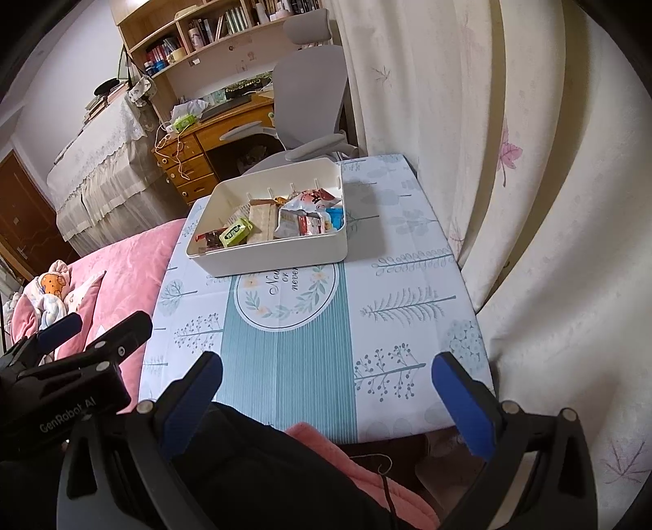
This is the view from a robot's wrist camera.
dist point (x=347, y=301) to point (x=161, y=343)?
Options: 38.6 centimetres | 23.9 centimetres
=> 38.6 centimetres
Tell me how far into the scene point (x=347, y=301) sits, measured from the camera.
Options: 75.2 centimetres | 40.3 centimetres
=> 40.3 centimetres
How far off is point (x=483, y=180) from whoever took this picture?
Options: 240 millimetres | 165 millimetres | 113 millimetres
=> 240 millimetres
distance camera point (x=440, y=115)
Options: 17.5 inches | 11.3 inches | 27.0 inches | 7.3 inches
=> 11.3 inches
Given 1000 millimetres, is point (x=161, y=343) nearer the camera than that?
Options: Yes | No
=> Yes
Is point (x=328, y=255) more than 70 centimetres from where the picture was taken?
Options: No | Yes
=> No
